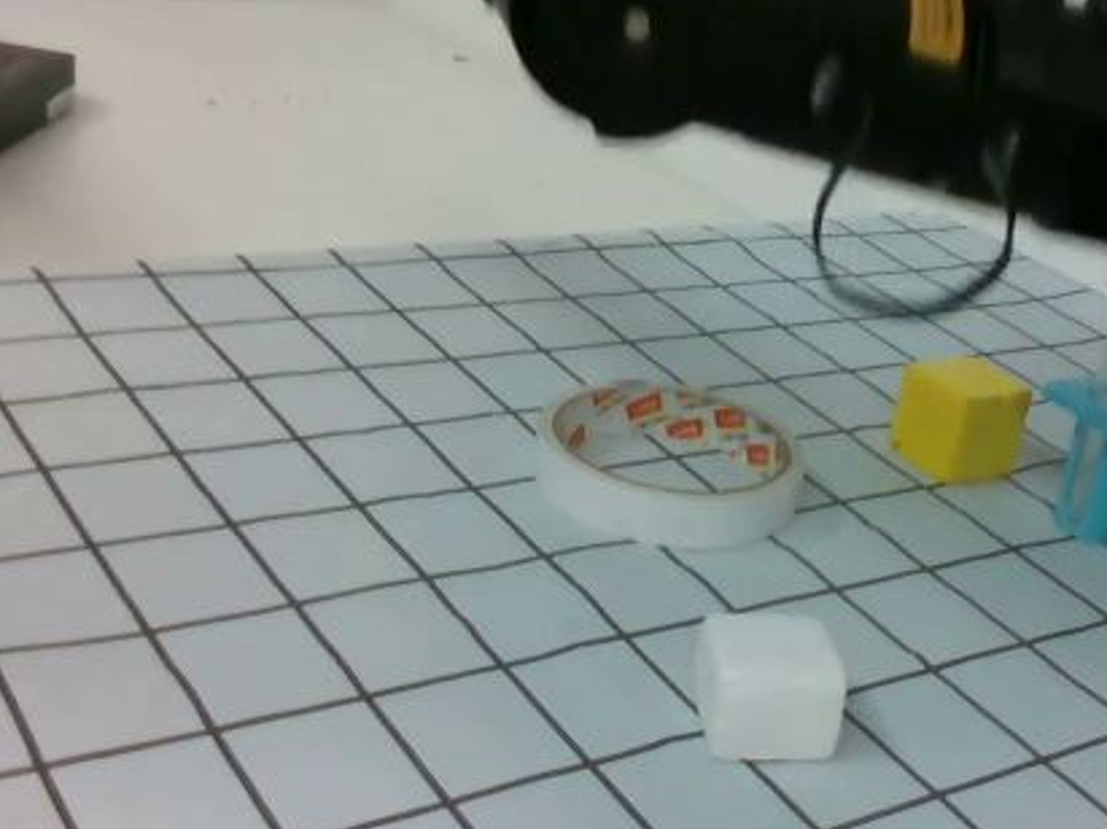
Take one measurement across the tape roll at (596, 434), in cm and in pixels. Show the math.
Real span ≈ 9.0 cm
Opposite edges: (537, 466), (801, 466)
Span in pixels = 801 − 537 = 264 px
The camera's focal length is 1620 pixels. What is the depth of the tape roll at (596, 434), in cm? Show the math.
Distance = focal length × real span / span in pixels = 1620 × 9.0 / 264 = 55.2 cm
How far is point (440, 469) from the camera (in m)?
0.551
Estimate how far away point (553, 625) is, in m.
0.473
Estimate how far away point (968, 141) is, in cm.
45.1
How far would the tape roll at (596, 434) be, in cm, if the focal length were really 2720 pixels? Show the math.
Distance = focal length × real span / span in pixels = 2720 × 9.0 / 264 = 92.7 cm
